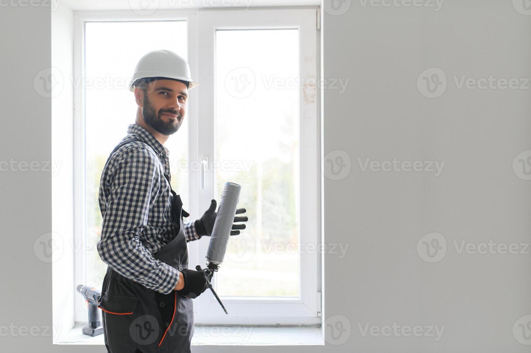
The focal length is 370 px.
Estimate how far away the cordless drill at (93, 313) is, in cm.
166.9
